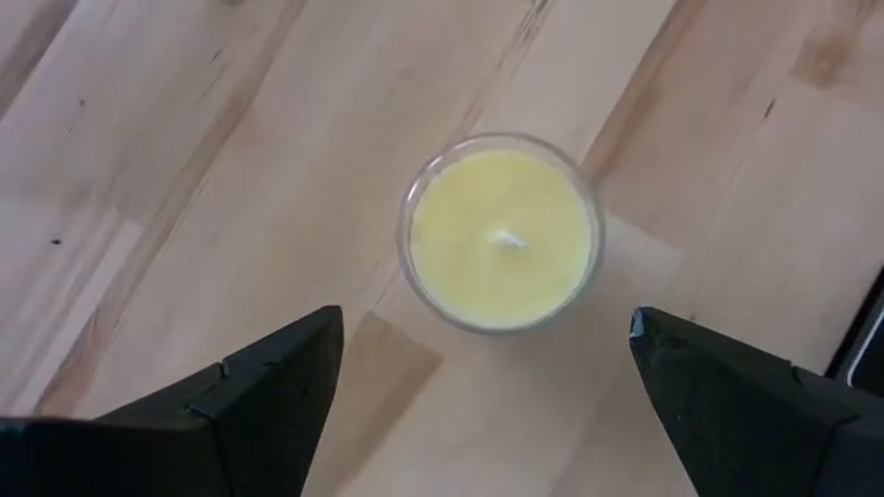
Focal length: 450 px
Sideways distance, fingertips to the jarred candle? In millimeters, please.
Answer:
5 mm to the right
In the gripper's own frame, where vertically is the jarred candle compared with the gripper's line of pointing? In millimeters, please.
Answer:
21 mm up
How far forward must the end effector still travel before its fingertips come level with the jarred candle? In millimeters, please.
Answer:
16 mm
